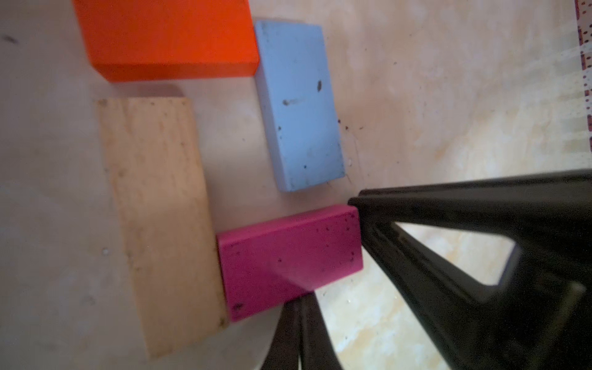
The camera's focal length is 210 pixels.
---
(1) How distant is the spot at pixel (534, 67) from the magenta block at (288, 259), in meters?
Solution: 0.285 metres
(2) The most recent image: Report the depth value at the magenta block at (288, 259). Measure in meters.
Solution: 0.081 metres
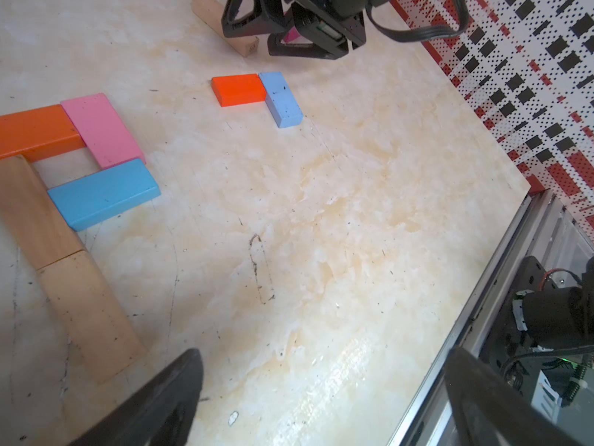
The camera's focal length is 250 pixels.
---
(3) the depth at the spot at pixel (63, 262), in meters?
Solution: 0.175 metres
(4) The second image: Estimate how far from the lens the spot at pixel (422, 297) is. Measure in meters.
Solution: 0.265 metres
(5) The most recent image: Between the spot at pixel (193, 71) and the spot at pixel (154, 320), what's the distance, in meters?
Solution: 0.230 metres
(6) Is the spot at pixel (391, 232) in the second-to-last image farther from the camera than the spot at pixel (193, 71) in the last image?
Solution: no
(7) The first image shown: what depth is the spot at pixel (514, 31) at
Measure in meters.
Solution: 0.179 metres
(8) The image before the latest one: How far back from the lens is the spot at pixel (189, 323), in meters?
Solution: 0.068 metres
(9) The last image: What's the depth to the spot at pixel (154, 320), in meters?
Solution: 0.189 metres
